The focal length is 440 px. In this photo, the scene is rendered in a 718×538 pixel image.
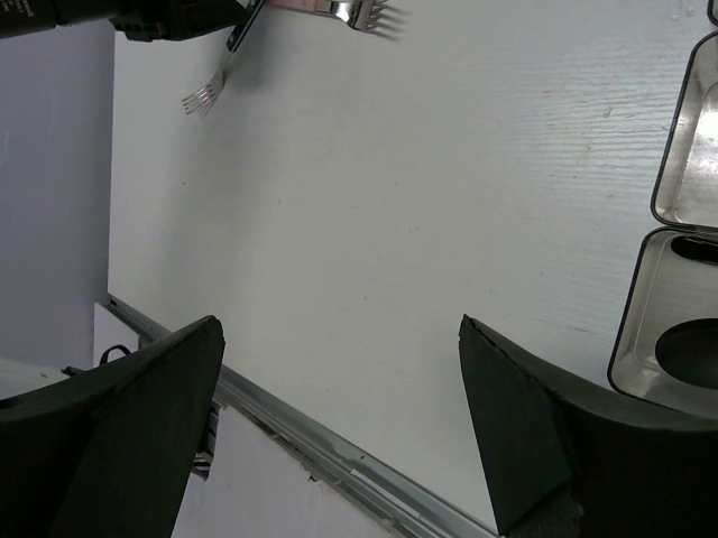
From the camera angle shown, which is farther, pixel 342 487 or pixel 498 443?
pixel 342 487

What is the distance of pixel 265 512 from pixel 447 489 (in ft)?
0.821

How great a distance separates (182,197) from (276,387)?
286mm

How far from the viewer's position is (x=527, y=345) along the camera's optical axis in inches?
11.30

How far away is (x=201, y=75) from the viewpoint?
531 millimetres

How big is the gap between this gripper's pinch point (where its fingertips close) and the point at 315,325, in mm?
274

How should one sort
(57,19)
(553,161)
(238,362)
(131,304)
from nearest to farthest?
(553,161), (57,19), (238,362), (131,304)

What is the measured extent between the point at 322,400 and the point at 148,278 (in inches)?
15.27

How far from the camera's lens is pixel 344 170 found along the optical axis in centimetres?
38.5

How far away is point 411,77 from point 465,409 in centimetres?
25.3

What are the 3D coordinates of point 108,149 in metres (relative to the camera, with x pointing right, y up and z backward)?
(-0.440, 0.221, -0.764)

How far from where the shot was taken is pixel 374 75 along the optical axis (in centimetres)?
35.9

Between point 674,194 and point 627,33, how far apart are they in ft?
0.311

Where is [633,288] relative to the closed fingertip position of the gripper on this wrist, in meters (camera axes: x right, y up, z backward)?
(0.160, 0.009, -0.094)

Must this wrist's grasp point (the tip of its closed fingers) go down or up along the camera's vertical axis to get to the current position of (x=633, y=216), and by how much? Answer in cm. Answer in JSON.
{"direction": "up", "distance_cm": 5.0}

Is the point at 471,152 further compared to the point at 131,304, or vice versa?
the point at 131,304

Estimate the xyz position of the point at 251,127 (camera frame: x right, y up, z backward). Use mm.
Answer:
(-115, 160, -471)

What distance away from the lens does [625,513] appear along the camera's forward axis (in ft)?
0.202

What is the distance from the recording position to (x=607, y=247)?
9.99 inches

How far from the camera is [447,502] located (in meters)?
0.334

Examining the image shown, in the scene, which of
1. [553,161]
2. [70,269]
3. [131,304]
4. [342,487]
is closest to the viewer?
[553,161]

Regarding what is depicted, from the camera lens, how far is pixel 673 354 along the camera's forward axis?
0.706ft

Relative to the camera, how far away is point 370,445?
38.2 centimetres

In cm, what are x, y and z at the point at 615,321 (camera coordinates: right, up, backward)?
(14.8, -2.6, -25.2)

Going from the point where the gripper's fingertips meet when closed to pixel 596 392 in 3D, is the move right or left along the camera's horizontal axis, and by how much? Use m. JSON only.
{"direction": "right", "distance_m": 0.052}

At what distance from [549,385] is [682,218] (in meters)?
0.199

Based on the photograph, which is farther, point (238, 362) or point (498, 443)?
point (238, 362)
